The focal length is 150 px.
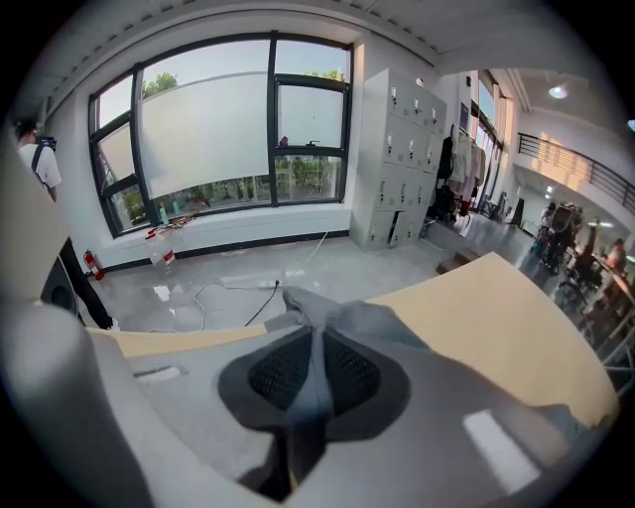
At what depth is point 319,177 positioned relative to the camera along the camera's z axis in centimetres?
183.0

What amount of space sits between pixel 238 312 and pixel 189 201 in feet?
5.068

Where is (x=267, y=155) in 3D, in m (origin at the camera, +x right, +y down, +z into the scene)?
(-0.585, -1.105, 1.456)

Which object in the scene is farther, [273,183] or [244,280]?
[273,183]

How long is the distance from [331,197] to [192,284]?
192.2cm

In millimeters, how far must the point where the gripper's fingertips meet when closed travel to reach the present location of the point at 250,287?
1228

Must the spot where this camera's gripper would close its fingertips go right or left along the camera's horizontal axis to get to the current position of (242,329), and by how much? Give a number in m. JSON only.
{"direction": "left", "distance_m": 0.067}

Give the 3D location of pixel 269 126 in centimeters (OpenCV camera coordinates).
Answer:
(-53.6, -136.3, 127.3)

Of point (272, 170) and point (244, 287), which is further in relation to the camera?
point (272, 170)

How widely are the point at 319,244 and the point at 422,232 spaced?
1.635 m

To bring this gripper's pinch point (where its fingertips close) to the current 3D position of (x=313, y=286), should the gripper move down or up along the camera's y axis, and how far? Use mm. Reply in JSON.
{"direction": "down", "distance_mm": 221}

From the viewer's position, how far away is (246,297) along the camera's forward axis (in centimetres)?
107.9

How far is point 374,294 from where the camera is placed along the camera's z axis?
1155 millimetres

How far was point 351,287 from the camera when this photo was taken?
1217 mm

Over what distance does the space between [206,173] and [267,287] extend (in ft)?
4.835

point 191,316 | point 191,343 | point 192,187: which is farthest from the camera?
point 192,187

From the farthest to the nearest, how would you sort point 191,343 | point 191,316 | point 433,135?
point 433,135, point 191,316, point 191,343

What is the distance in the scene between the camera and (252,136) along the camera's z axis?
1299 millimetres

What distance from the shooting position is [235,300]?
1.045m

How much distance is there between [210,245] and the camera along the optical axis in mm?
1499

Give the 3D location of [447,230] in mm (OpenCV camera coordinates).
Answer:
(1857, -326, 1751)

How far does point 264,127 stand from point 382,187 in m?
1.406

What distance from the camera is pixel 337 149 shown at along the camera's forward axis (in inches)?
64.07

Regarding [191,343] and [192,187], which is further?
[192,187]

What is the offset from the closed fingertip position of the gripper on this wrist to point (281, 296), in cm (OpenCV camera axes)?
(-28.8, 28.0, 100.6)

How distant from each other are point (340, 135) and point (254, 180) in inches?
46.88

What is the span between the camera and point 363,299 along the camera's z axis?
43.88 inches
